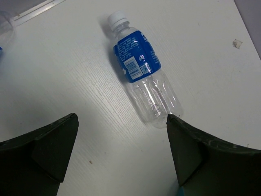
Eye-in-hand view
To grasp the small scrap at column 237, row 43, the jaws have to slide right.
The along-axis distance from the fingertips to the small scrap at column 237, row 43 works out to 28.0 cm.
